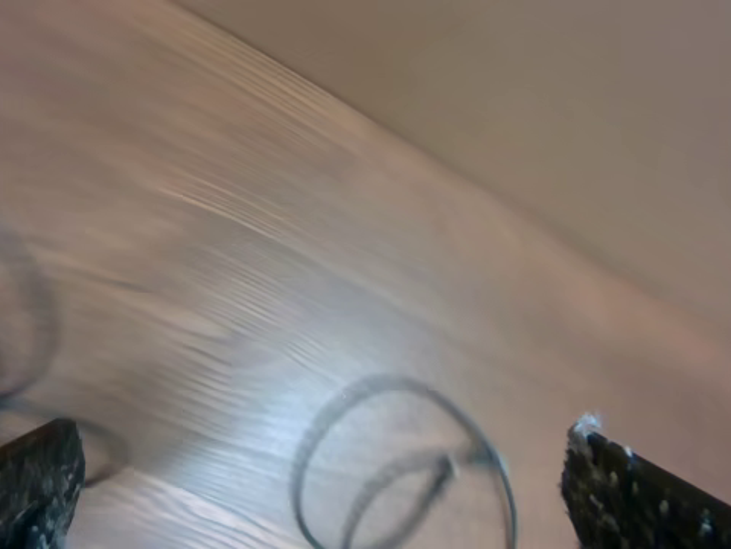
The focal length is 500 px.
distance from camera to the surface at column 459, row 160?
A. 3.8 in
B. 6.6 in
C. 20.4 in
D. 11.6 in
C
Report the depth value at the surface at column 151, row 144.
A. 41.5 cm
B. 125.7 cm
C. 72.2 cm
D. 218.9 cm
A
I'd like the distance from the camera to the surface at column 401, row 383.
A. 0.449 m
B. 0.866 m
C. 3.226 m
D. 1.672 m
A
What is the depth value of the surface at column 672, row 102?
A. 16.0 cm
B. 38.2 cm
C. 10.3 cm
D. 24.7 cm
B
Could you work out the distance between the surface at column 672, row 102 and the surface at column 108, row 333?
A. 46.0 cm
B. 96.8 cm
A
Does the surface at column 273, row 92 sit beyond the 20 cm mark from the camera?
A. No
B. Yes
B
